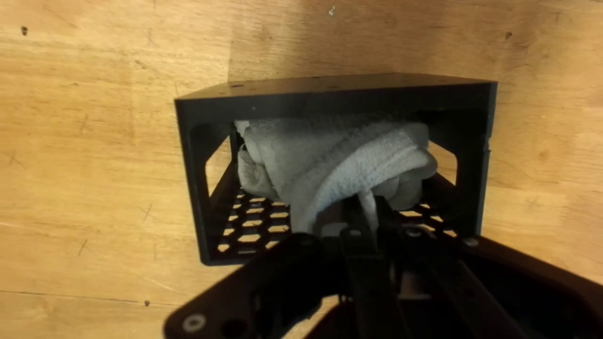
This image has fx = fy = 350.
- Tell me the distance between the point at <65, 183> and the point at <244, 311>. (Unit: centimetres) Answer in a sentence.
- The vector from the point at <65, 183> to the point at <244, 311> has a length of 26.9 cm.
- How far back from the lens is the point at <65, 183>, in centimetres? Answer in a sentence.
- The point at <65, 183> appears at a camera distance of 28.6 cm.
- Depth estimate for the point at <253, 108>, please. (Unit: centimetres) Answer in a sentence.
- The picture puts the point at <253, 108> at a depth of 13.9 cm.
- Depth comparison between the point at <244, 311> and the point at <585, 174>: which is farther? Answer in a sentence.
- Ranking the point at <244, 311> and the point at <585, 174> by depth, the farther comes out as the point at <585, 174>.
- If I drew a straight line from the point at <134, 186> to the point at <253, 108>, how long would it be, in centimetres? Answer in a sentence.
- The real-world distance between the point at <134, 186> and the point at <253, 108> is approximately 19.5 cm.
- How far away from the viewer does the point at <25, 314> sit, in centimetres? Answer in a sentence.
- From where the picture was taken, the point at <25, 314> is about 32.3 cm away.
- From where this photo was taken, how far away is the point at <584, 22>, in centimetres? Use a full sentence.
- The distance from the camera to the point at <584, 22> comes out to 26.2 cm.
